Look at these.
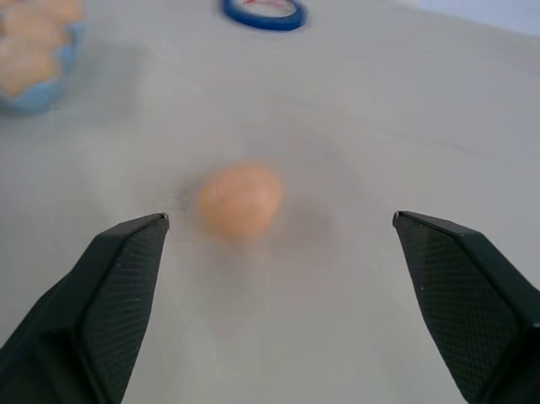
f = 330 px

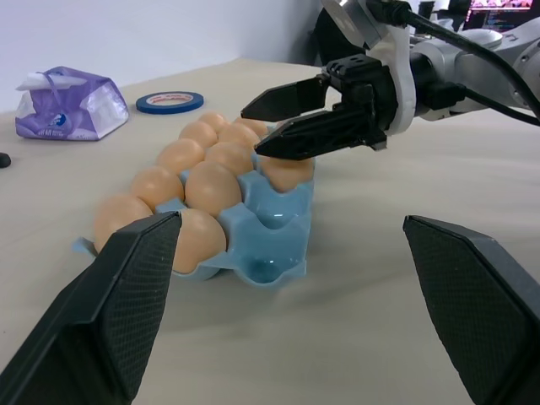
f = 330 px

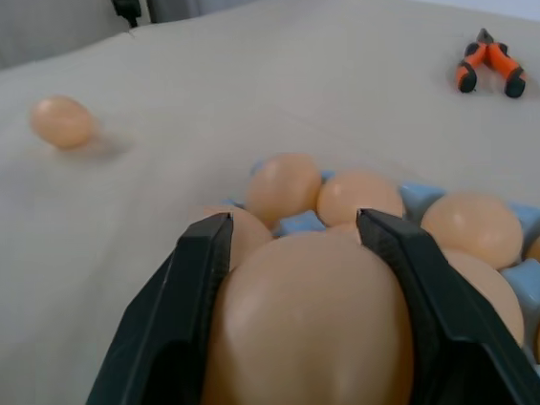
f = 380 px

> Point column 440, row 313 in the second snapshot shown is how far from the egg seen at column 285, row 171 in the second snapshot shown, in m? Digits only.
0.171
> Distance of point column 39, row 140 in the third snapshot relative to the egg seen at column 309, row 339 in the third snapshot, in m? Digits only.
0.363
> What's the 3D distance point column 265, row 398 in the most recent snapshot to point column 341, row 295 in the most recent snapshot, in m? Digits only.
0.021
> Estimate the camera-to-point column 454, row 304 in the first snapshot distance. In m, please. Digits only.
0.073
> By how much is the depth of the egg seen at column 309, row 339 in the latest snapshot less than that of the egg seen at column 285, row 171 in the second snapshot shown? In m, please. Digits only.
0.179
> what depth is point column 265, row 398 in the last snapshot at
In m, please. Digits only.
0.060
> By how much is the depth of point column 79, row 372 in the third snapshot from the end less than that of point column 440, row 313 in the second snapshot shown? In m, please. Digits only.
0.023
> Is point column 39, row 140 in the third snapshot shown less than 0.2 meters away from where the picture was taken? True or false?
False.
